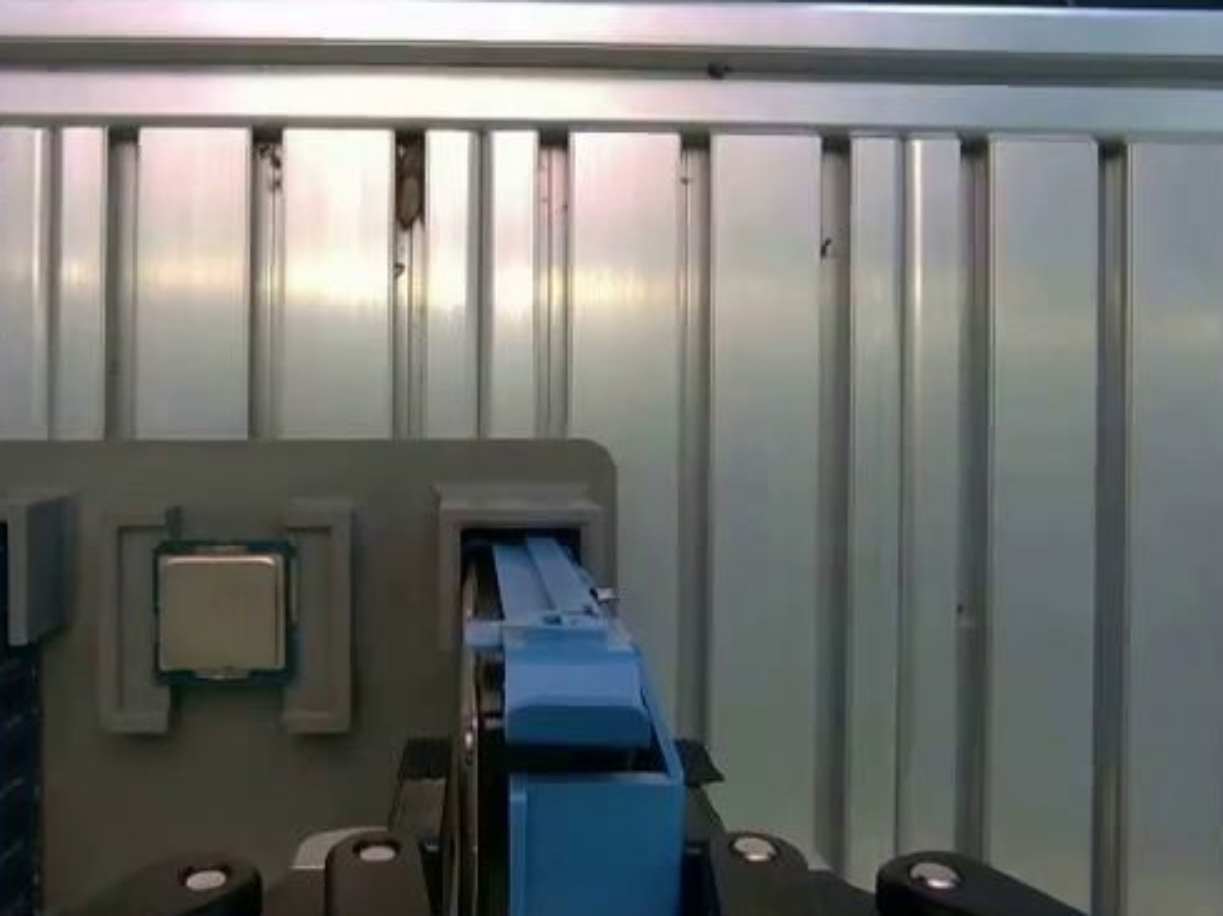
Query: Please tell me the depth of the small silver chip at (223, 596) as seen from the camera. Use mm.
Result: 254 mm
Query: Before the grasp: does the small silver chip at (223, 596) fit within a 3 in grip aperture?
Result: yep
